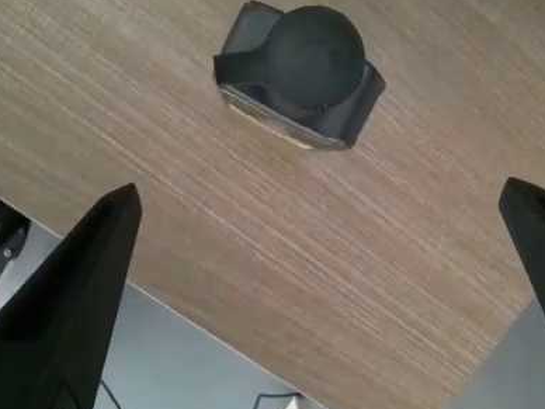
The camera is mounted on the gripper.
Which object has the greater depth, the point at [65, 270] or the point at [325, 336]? the point at [325, 336]
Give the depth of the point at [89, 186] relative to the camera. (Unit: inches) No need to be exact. 11 inches
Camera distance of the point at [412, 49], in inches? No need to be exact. 10 inches
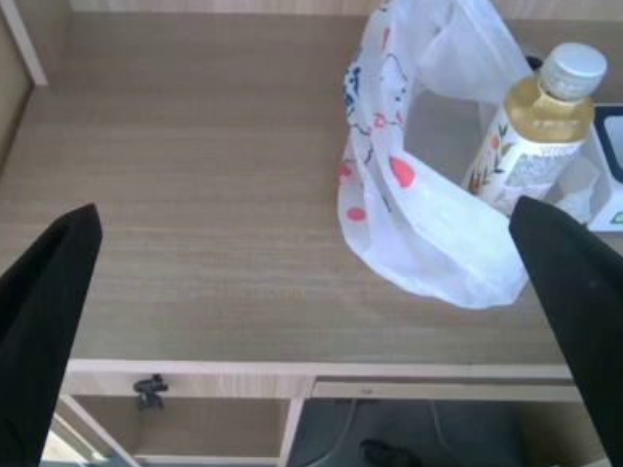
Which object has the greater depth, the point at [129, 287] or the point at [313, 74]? the point at [313, 74]
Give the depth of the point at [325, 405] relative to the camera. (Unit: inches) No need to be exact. 39 inches
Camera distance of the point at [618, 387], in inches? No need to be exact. 4 inches
